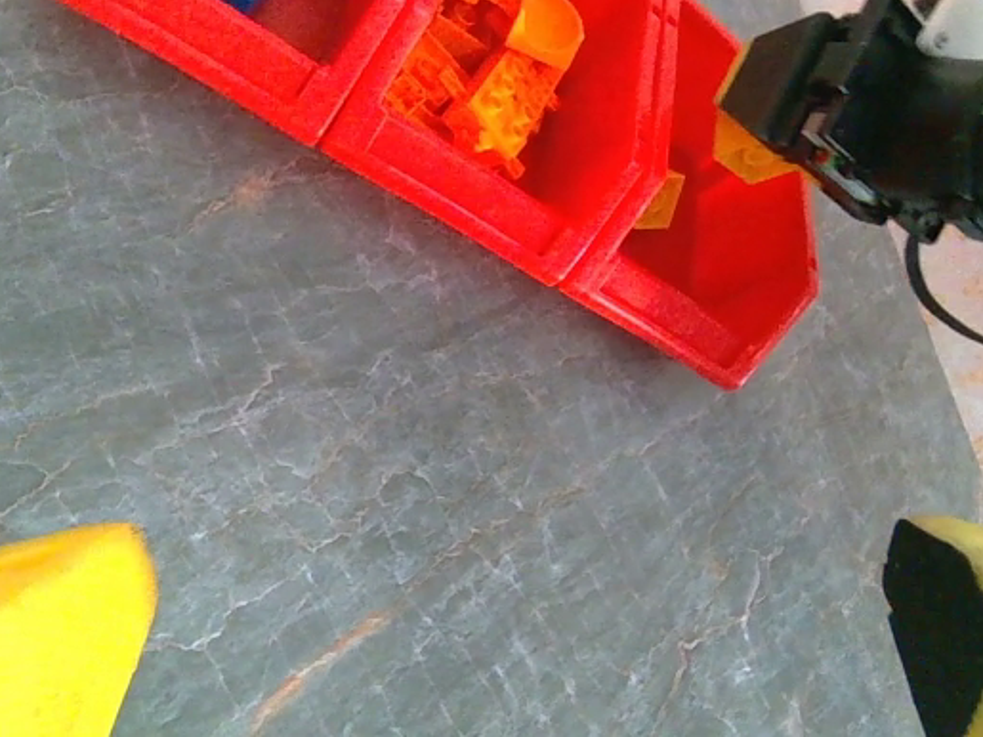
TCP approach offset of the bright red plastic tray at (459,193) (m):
0.224
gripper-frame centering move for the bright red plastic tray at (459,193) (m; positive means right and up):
-0.023, -0.031
